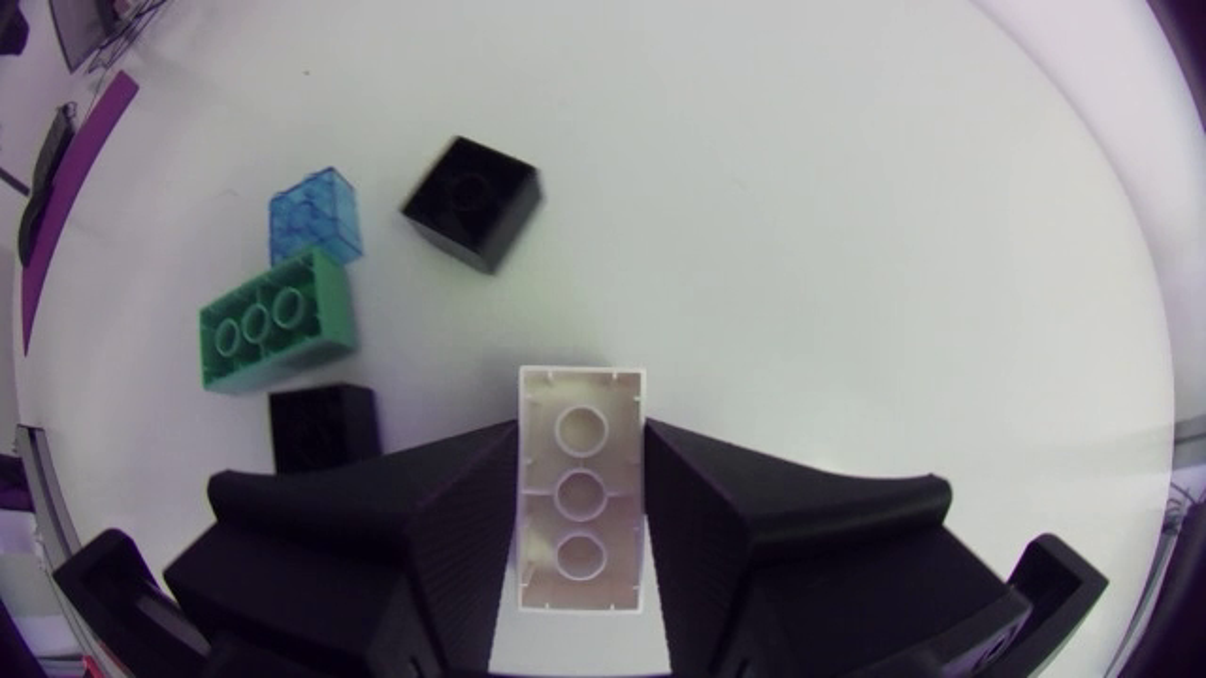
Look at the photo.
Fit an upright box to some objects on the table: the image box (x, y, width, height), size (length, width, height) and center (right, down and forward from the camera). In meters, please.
- green toy brick: [200, 249, 156, 145], [0.073, 0.038, 0.024], [-0.114, -0.001, 0.116] m
- clear blue toy brick: [269, 168, 93, 98], [0.033, 0.033, 0.019], [-0.104, -0.039, 0.127] m

